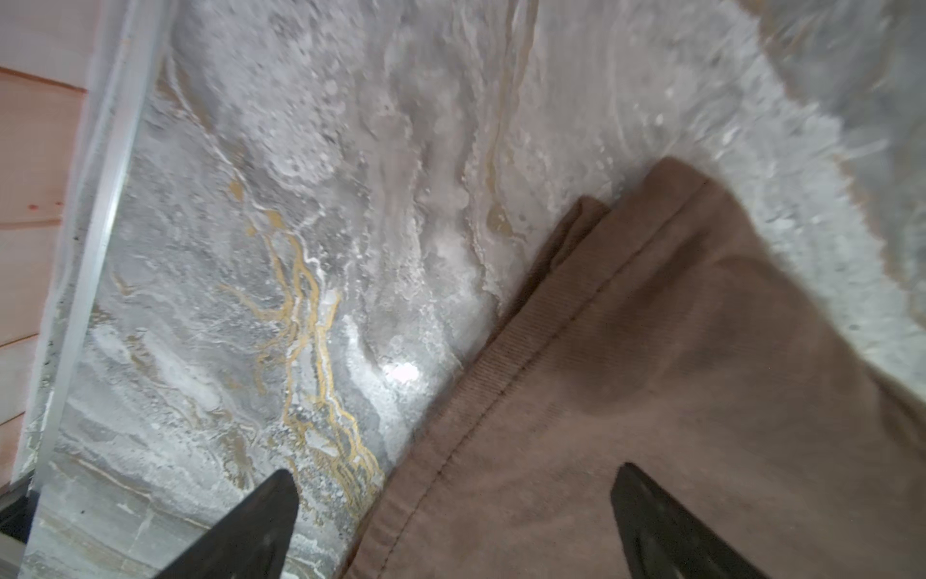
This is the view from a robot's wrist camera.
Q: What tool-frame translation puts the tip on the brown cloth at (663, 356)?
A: 7.1 centimeters right, then 2.4 centimeters up, then 2.6 centimeters forward
